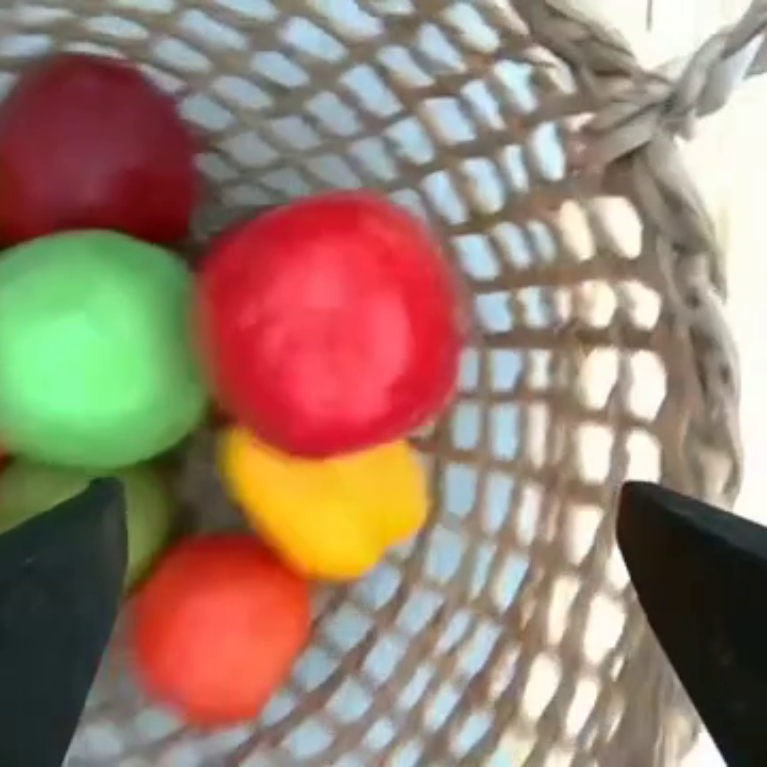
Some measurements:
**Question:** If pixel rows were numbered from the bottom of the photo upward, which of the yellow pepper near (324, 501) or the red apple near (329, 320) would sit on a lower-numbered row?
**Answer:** the yellow pepper

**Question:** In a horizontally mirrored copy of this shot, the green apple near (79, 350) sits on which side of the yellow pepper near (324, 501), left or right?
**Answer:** right

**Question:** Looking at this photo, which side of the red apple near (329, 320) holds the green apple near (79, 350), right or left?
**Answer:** left

